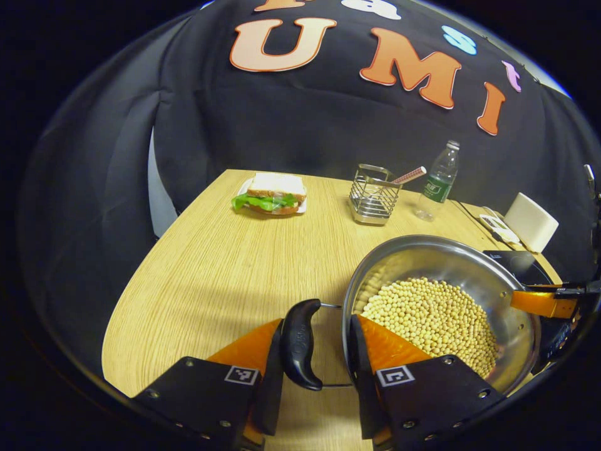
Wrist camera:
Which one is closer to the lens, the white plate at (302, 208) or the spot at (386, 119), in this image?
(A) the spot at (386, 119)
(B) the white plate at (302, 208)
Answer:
(B)
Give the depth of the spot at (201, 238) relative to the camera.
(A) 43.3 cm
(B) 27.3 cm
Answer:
(B)
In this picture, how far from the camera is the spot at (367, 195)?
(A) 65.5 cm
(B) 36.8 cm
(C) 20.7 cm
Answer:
(B)
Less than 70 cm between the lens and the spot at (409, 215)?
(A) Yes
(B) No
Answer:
(A)
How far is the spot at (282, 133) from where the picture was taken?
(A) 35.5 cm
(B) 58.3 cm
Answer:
(B)
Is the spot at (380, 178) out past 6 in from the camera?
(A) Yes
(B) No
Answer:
(A)
